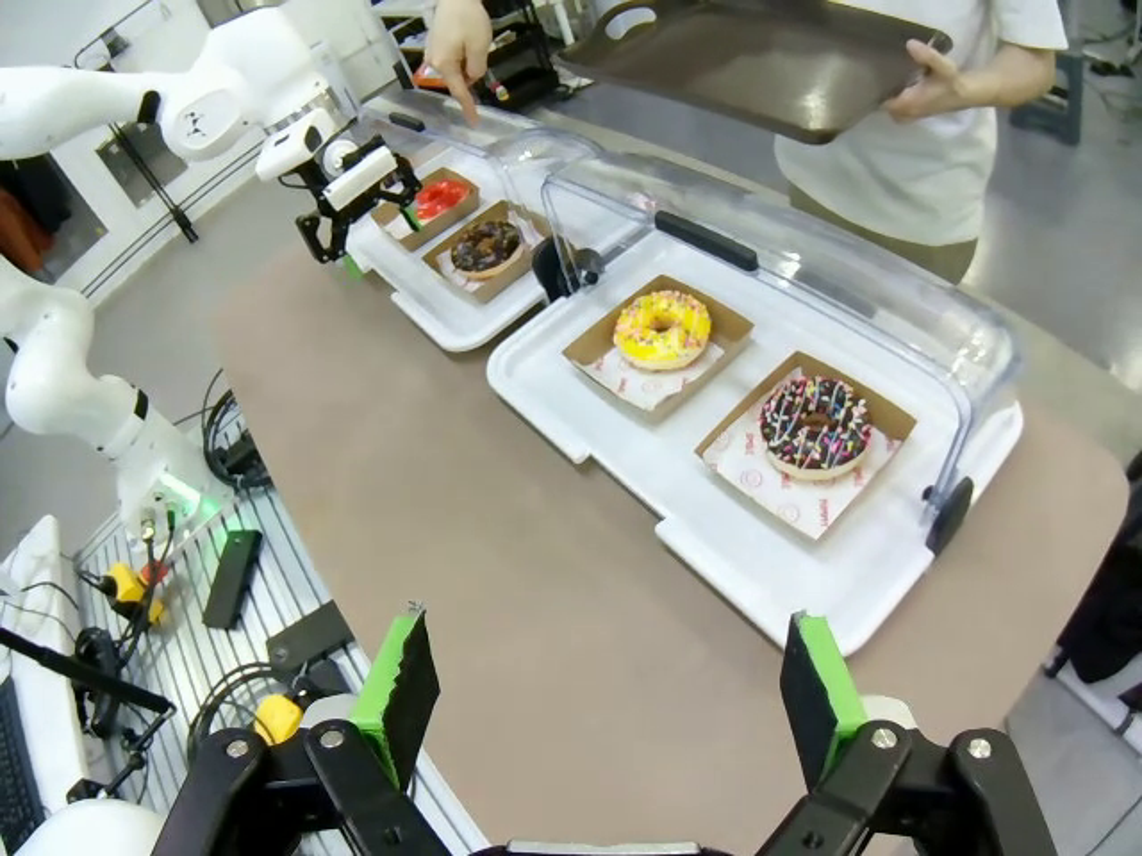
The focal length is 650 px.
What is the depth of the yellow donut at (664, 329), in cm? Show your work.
Real size ≈ 9.0 cm
Edges: (616, 330), (709, 330)
Apparent size = 709 - 616 = 93 px
Distance = focal length · real size / apparent size = 650 · 9.0 / 93 = 62.9 cm
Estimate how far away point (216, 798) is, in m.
0.075
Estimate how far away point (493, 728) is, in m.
0.468
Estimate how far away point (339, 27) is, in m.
3.368
